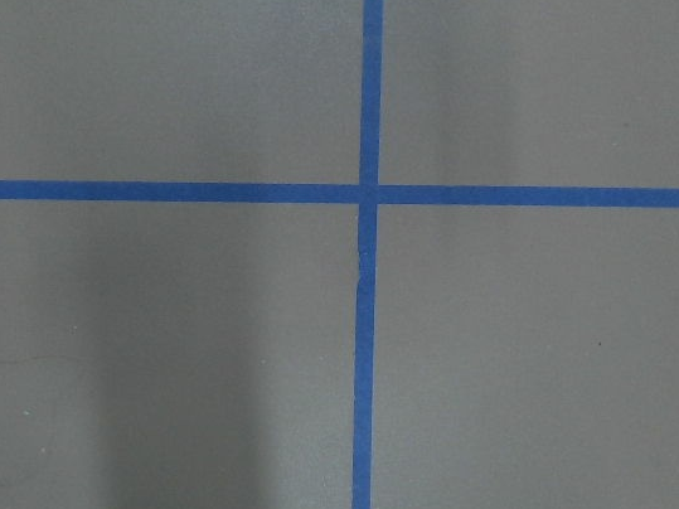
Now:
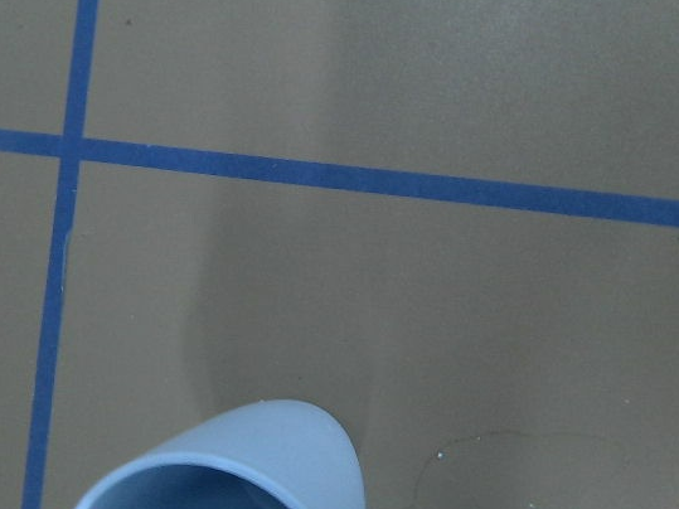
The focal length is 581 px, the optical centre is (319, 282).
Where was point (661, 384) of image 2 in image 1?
[96, 313]
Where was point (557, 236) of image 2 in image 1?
[9, 217]
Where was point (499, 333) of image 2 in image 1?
out of view
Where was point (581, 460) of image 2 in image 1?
[54, 374]
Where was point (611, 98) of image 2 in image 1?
[28, 116]
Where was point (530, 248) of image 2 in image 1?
out of view
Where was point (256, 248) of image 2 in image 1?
out of view
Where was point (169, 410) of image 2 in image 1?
out of view
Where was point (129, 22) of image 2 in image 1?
out of view
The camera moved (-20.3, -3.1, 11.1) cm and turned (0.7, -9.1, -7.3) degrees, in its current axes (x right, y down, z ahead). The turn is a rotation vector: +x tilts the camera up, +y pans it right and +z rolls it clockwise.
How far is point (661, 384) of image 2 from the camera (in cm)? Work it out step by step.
Match in image 1: (96, 313)
Lens distortion: small
Corrected for the turn = (96, 313) rotated by (-0.7, 9.1, 7.3) degrees = (194, 297)
Disparity in x = 194 − 661 = -467 px
Pixels from centre = 194 − 319 = -125 px
Depth = (focal length × move right − pixels from centre × move ahead) ÷ disparity = (581 × (-20.3) − (-125) × 11.1) ÷ (-467) = (-11794.3 − (-1387.5)) ÷ (-467) = -10406.8 ÷ (-467) = 22.3 cm
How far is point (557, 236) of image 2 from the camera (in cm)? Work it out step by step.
Match in image 1: (9, 217)
Lens distortion: small
Corrected for the turn = (9, 217) rotated by (-0.7, 9.1, 7.3) degrees = (129, 198)
Disparity in x = 129 − 557 = -428 px
Pixels from centre = 129 − 319 = -190 px
Depth = (focal length × move right − pixels from centre × move ahead) ÷ disparity = (581 × (-20.3) − (-190) × 11.1) ÷ (-428) = (-11794.3 − (-2109)) ÷ (-428) = -9685.3 ÷ (-428) = 22.6 cm
